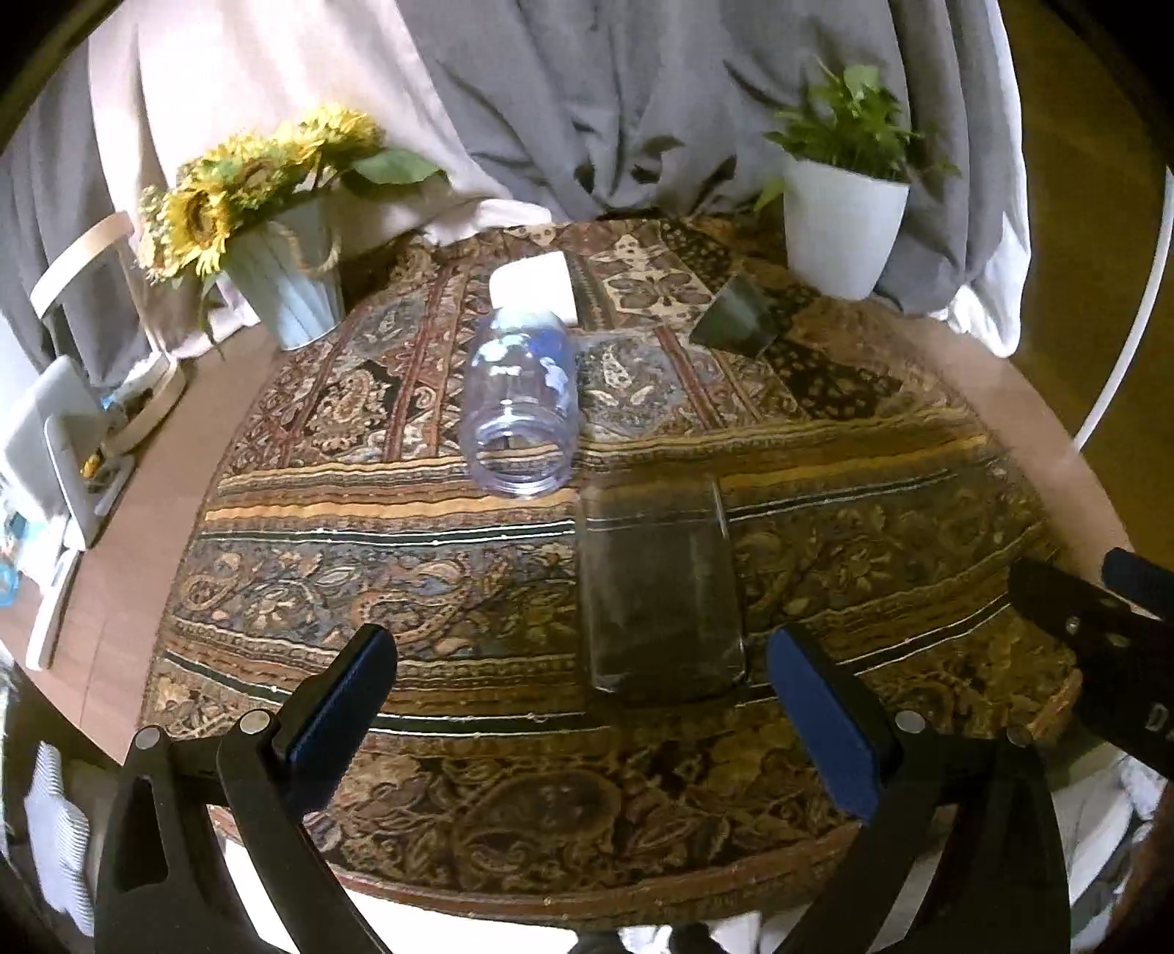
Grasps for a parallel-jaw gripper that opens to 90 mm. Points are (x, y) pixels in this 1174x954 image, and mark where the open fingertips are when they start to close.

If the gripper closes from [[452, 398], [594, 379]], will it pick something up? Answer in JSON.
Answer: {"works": true}

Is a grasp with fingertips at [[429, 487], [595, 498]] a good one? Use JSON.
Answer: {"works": false, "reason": "misses"}

